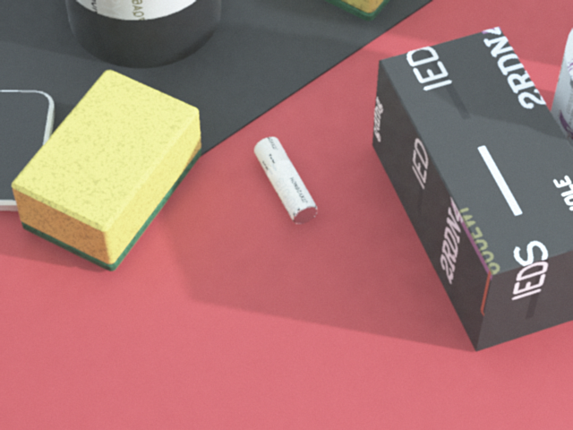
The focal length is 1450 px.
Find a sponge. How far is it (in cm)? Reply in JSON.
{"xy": [108, 169], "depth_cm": 72.3}
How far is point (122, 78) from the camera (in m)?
0.76
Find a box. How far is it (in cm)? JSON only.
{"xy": [481, 182], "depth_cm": 68.2}
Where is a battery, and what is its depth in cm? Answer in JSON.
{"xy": [286, 180], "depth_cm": 75.3}
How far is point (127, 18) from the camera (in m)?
0.78
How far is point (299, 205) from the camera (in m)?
0.74
